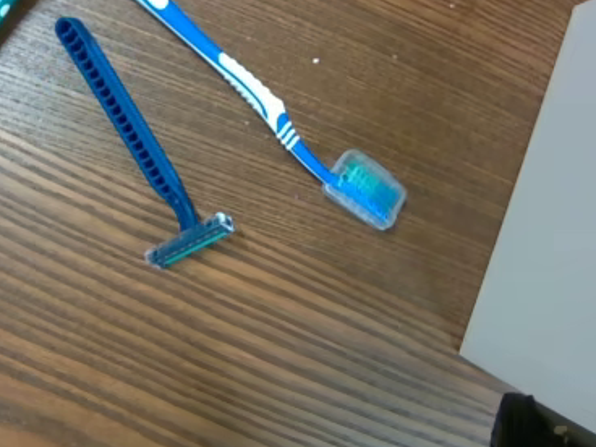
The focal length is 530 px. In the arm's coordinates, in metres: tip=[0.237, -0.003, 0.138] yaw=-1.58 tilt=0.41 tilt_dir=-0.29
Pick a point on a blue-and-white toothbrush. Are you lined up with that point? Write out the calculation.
Blue-and-white toothbrush: pixel (363, 188)
Spot straight below the gripper: (202, 283)
Gap right in the image ~ 0.071 m
Gap up in the image ~ 0.045 m
Image right, in the arm's axes = (cos(yaw), sin(yaw)) = (cos(-1.58), sin(-1.58)) = (-0.009, -1.000)
Image up, in the arm's axes = (-sin(yaw), cos(yaw)) = (1.000, -0.009)
Move = gap right * image right + gap up * image up = 0.071 * (-0.009, -1.000) + 0.045 * (1.000, -0.009) = (0.044, -0.071) m
Target = tip + move = (0.237, -0.003) + (0.044, -0.071) = (0.281, -0.074) m
Distance to move = sqrt(0.044**2 + (-0.071)**2) = 0.084 m
Lined up (within 0.02 m)? 0.084 >= 0.02, so no
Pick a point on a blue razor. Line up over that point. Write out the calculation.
Blue razor: pixel (201, 234)
Spot straight below the gripper: (202, 283)
Gap right in the image ~ -0.001 m
Gap up in the image ~ 0.024 m
Image right, in the arm's axes = (cos(yaw), sin(yaw)) = (cos(-1.58), sin(-1.58)) = (-0.009, -1.000)
Image up, in the arm's axes = (-sin(yaw), cos(yaw)) = (1.000, -0.009)
Move = gap right * image right + gap up * image up = -0.001 * (-0.009, -1.000) + 0.024 * (1.000, -0.009) = (0.024, 0.001) m
Target = tip + move = (0.237, -0.003) + (0.024, 0.001) = (0.261, -0.002) m
Distance to move = sqrt(0.024**2 + 0.001**2) = 0.024 m
Lined up to begin with (within 0.02 m)? 0.024 >= 0.02, so no
